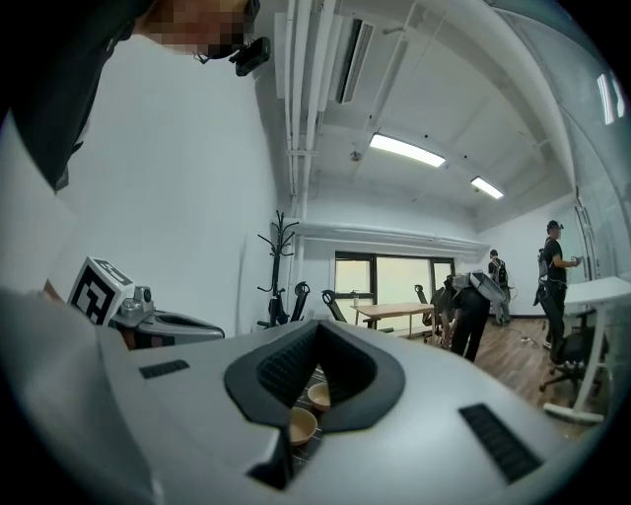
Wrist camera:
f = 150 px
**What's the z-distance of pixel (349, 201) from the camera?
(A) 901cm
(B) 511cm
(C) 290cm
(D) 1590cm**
C

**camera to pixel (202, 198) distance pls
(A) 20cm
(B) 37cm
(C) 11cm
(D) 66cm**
D

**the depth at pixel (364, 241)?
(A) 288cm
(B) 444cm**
A

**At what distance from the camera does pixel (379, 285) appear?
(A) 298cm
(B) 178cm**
A

